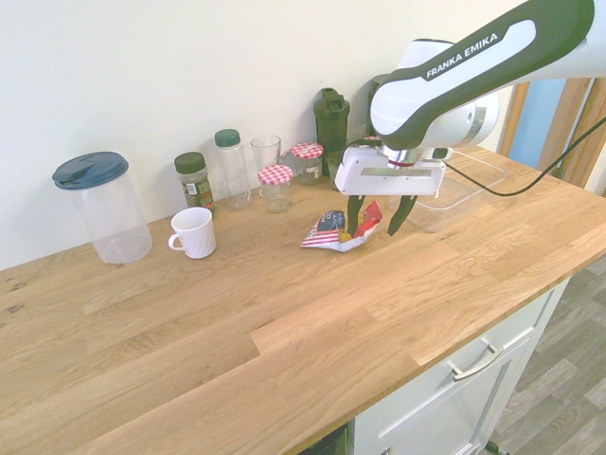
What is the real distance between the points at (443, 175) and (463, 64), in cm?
31.1
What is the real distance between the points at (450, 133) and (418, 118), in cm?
7.0
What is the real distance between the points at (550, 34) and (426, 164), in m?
0.327
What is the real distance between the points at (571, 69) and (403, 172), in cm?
32.7
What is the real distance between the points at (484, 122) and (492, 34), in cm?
15.4
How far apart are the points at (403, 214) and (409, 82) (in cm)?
32.1
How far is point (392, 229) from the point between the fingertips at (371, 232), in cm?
4.2
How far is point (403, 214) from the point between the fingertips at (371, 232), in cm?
7.1
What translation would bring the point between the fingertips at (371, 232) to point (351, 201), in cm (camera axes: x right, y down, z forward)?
-4.6, -5.8, -5.1
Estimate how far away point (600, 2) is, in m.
0.302
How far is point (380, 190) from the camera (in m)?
0.658
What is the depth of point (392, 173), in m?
0.649
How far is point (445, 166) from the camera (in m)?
0.657
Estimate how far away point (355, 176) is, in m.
0.629
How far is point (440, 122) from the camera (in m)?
0.459
